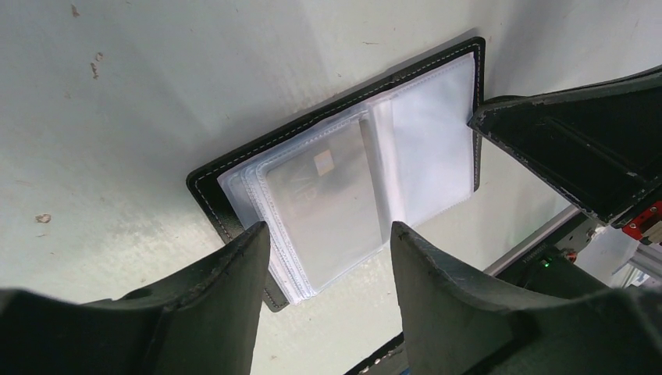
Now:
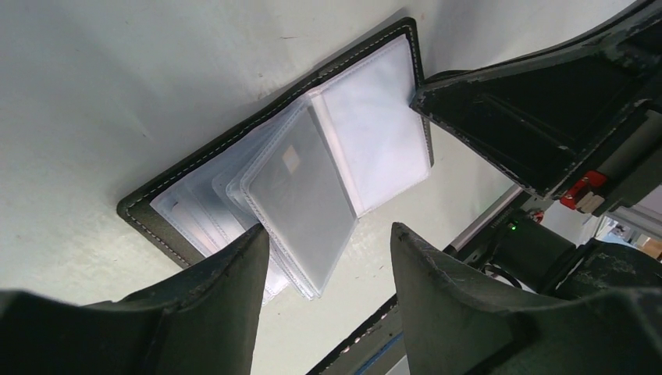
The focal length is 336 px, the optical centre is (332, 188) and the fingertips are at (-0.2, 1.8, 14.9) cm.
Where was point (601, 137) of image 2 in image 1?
out of view
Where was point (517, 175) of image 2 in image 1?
[578, 199]
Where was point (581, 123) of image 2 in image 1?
[652, 151]
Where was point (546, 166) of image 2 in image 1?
[609, 192]
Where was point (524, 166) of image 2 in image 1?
[584, 192]
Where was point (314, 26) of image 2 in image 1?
[394, 35]
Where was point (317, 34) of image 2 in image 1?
[395, 42]
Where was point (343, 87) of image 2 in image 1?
[411, 95]
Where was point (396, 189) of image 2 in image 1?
[441, 206]
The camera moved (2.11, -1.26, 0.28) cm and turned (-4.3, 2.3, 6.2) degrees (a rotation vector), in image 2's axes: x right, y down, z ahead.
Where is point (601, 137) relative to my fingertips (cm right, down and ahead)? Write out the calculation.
In image 1: out of view, so can't triangulate
Estimated depth ≈ 13.2 cm
Right of the camera = (x - centre x) · depth / focal length = (601 - 332) · 13.2 / 336 = 10.6 cm
Down from the camera = (y - centre y) · depth / focal length = (137 - 188) · 13.2 / 336 = -2.0 cm
From the fingertips = (right, down, depth) - fingertips = (10.6, -2.0, 13.2) - (-0.2, 1.8, 14.9) = (10.8, -3.8, -1.7) cm
Between the fingers? no
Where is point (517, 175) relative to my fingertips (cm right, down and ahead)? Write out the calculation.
In image 1: (578, 199)
Lens distortion: small
With the camera's turn undone = (578, 199) rotated by (4.3, -2.3, -6.2) degrees = (557, 149)
Parallax in x = 557 - 517 = 40 px
Pixels from centre = 557 - 332 = 225 px
Depth = (focal length · move right - pixels from centre · move ahead) / parallax = (336 · 2.11 - 225 · 0.28) / 40 = (708.96 - 63) / 40 = 645.96 / 40 = 16.1 cm
Right of the camera = (x - centre x) · depth / focal length = (517 - 332) · 16.1 / 336 = 8.9 cm
Down from the camera = (y - centre y) · depth / focal length = (175 - 188) · 16.1 / 336 = -0.6 cm
From the fingertips = (right, down, depth) - fingertips = (8.9, -0.6, 16.1) - (-0.2, 1.8, 14.9) = (9.1, -2.4, 1.2) cm
Between the fingers? no
